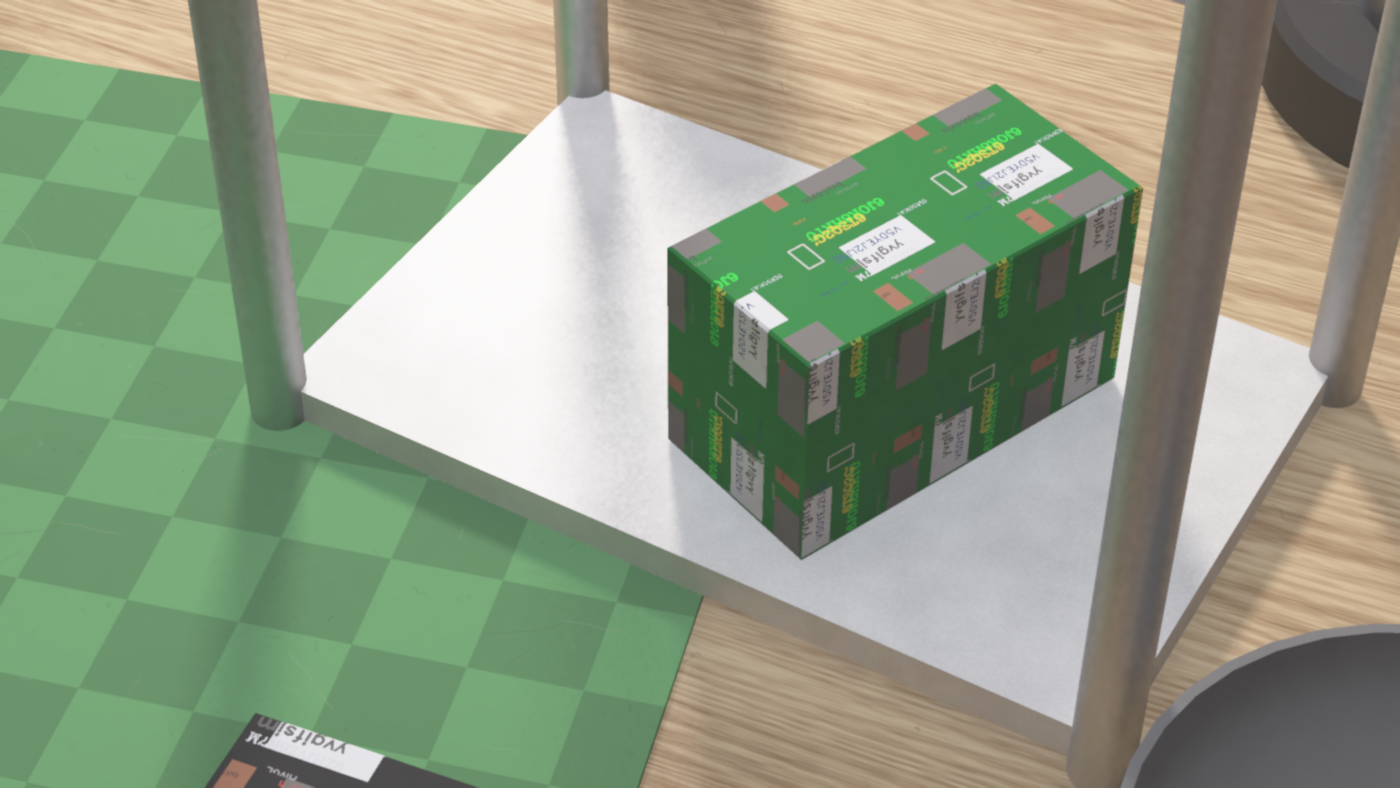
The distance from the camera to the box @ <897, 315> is 713 millimeters.
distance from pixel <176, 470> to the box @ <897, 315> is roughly 225 millimeters
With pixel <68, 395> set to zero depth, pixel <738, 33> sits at 140 millimeters.
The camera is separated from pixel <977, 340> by 743 millimeters.
